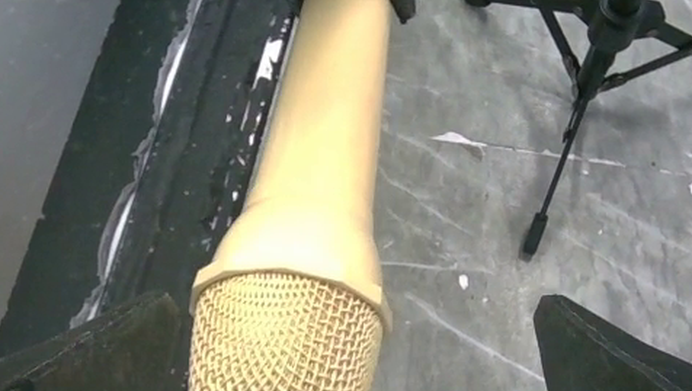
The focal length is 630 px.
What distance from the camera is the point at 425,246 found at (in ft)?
1.16

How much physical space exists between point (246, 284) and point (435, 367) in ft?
0.69

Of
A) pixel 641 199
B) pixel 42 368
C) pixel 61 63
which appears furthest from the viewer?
pixel 61 63

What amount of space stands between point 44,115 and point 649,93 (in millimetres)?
375

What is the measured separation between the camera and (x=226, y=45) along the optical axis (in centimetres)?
41.8

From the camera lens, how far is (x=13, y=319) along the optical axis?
1.182 ft

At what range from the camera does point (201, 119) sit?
1.308ft

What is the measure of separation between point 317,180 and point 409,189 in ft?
0.67

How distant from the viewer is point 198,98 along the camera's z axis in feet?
1.33

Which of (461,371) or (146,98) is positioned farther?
(146,98)

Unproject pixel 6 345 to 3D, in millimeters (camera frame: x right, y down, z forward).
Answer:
(-189, 84, 355)

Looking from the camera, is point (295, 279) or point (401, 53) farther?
point (401, 53)

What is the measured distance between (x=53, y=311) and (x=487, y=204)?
254mm

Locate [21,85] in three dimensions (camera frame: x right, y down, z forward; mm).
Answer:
(-210, -71, 421)

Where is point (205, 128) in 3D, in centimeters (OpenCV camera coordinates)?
(-8.6, -4.1, 39.6)

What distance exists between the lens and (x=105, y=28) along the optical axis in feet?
1.41

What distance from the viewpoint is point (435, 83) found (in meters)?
0.39

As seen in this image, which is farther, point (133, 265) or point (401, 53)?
point (401, 53)

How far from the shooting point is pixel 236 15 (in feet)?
1.40

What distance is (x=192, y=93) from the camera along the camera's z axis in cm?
40.6

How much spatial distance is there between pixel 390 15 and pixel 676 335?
9.02 inches

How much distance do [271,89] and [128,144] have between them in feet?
0.31

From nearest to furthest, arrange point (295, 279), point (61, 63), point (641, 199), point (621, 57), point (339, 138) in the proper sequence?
point (295, 279)
point (339, 138)
point (641, 199)
point (621, 57)
point (61, 63)
